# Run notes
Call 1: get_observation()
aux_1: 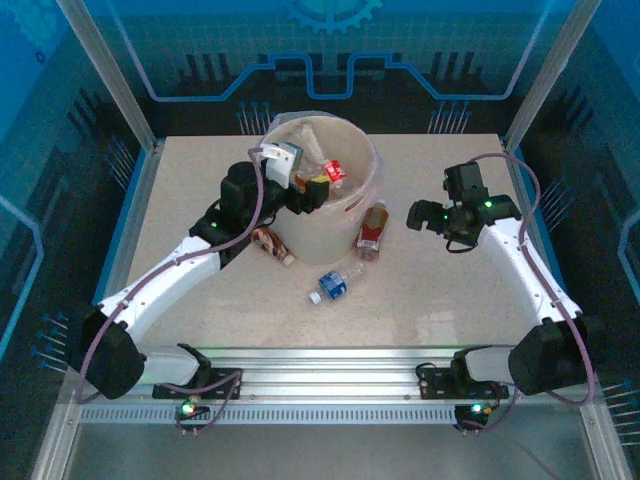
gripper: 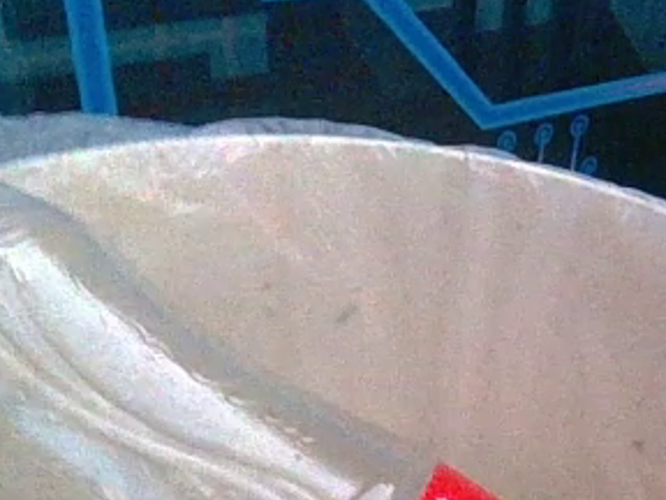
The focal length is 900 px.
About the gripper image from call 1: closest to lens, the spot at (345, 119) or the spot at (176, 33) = spot at (176, 33)
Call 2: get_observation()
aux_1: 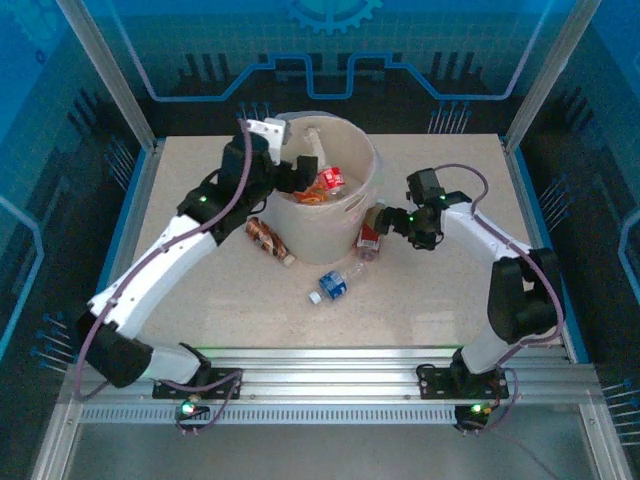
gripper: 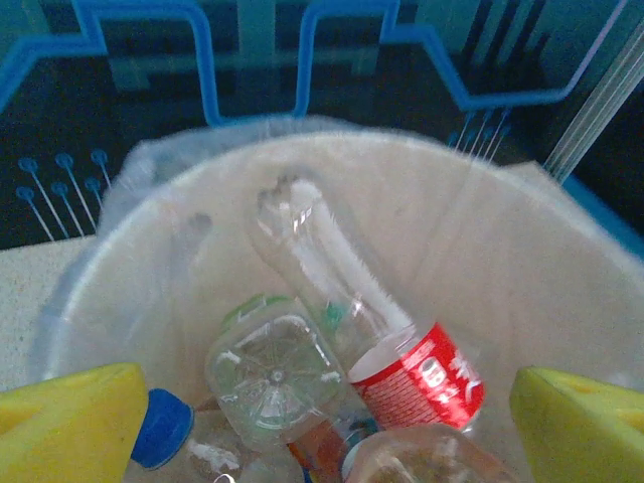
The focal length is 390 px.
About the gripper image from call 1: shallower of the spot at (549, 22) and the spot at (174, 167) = spot at (174, 167)
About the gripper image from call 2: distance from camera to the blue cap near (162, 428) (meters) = 0.181
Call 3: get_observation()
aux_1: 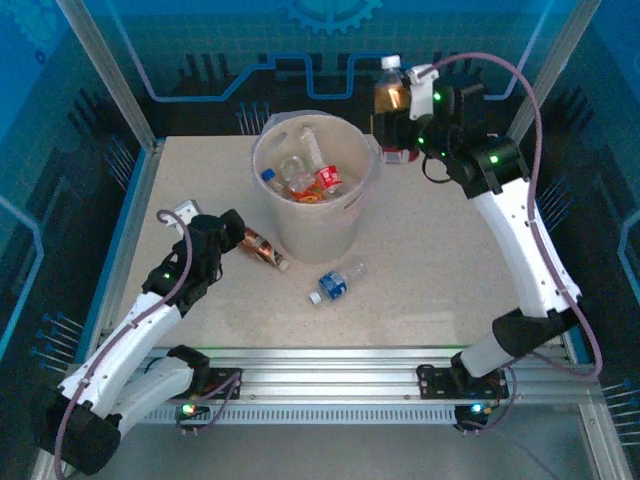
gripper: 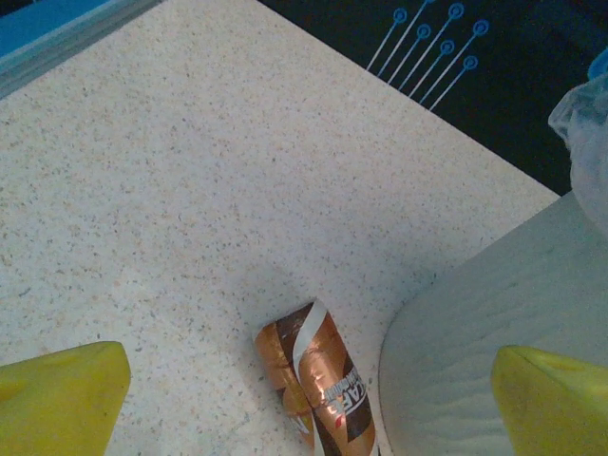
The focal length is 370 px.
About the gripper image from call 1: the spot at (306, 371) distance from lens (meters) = 0.277
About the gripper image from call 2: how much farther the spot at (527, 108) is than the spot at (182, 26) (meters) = 0.259
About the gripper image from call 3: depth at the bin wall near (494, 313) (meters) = 0.220
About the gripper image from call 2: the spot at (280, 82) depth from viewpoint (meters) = 0.473
